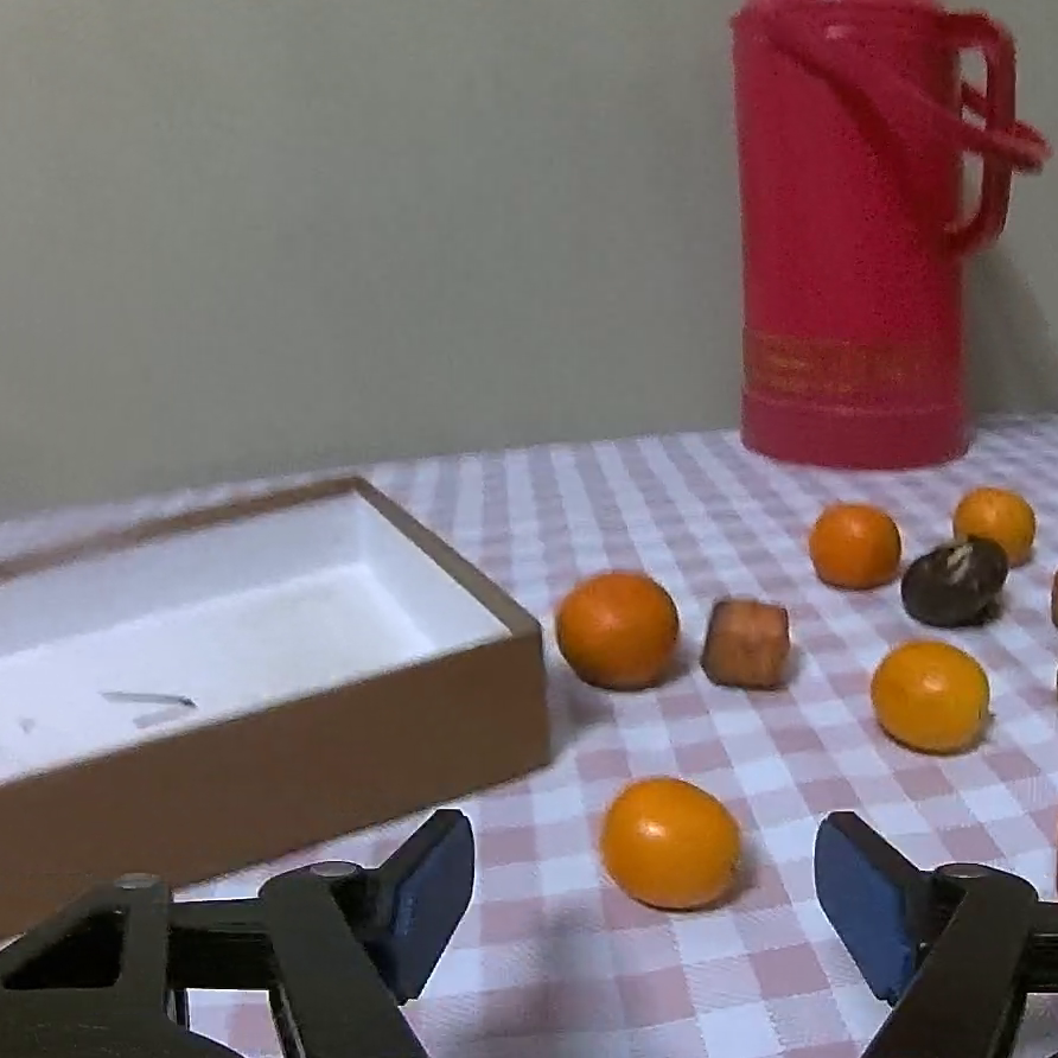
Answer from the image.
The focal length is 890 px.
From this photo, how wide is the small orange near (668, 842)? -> 3.2 cm
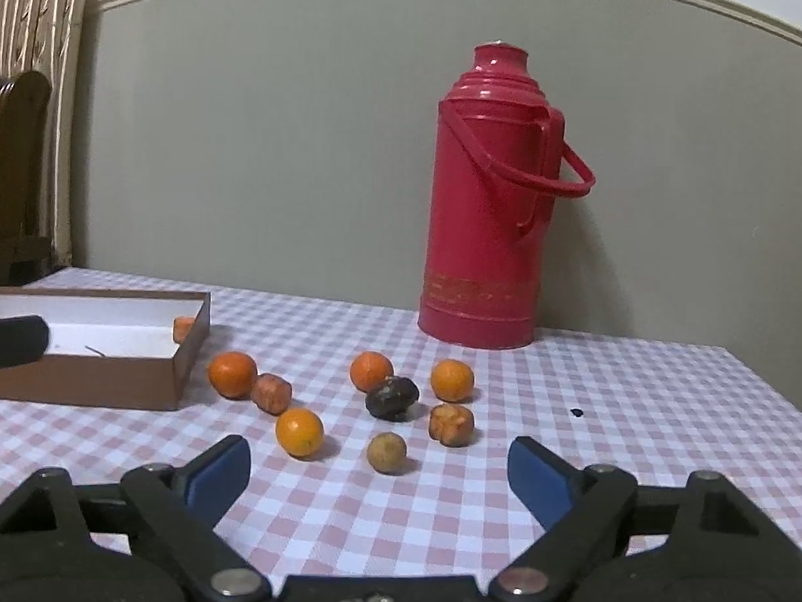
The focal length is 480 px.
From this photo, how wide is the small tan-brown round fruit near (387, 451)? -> 2.5 cm
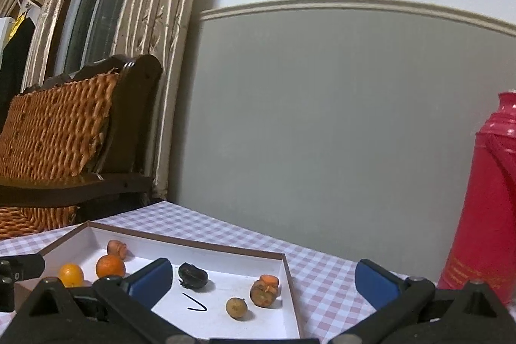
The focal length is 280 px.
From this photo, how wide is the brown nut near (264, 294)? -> 3.4 cm
